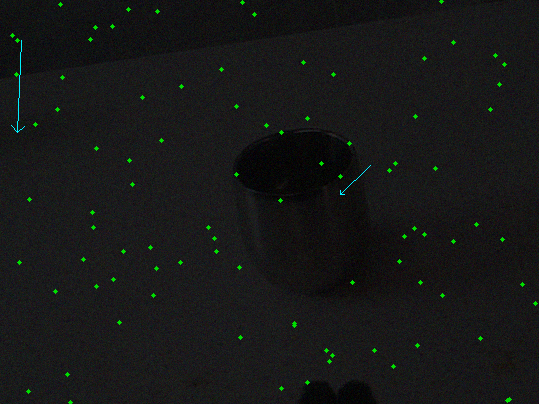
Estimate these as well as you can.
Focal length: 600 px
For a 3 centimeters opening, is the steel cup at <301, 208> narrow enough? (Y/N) N
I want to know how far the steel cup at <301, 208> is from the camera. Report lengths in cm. Roughly 30.4 centimeters
